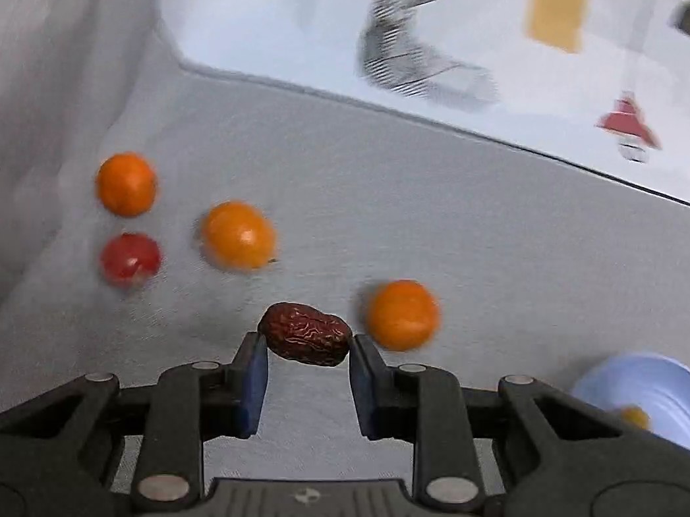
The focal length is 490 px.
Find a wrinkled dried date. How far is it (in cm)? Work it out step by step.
Location: (304, 334)
Endpoints: (297, 362), (311, 306)
Span in the image = sqrt((311 - 297)^2 + (362 - 306)^2) = 58 px
Real span ≈ 2.0 cm
Depth = focal length * real span / span in the image = 490 * 2.0 / 58 = 16.9 cm
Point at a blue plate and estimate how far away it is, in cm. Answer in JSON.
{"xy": [682, 413], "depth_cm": 25.2}
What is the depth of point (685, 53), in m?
0.40
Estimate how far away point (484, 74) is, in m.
0.41
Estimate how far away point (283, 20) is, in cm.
40.2
